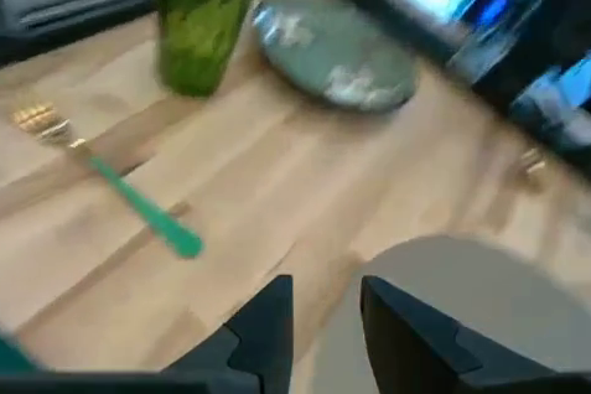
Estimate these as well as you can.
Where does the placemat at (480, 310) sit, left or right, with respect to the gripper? right
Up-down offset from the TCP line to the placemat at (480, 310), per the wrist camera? 15.0 cm down
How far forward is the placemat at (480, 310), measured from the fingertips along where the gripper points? 23.6 cm
